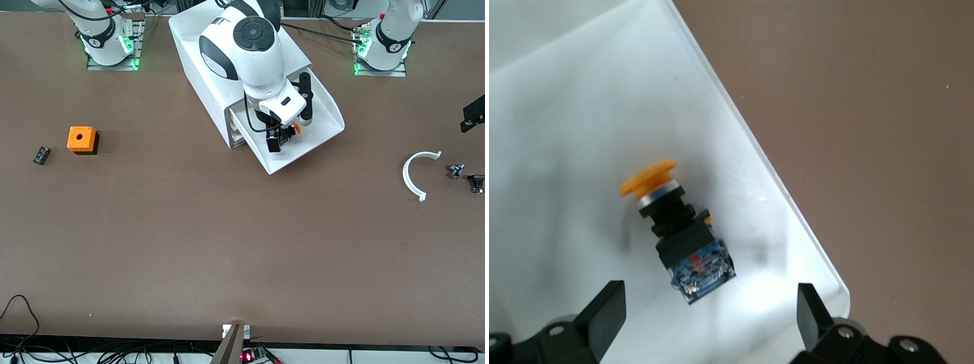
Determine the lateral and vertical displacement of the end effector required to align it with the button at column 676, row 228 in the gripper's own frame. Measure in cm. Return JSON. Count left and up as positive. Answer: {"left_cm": 2.2, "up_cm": 3.2}
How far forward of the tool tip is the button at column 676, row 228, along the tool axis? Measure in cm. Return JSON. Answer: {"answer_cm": 1.0}
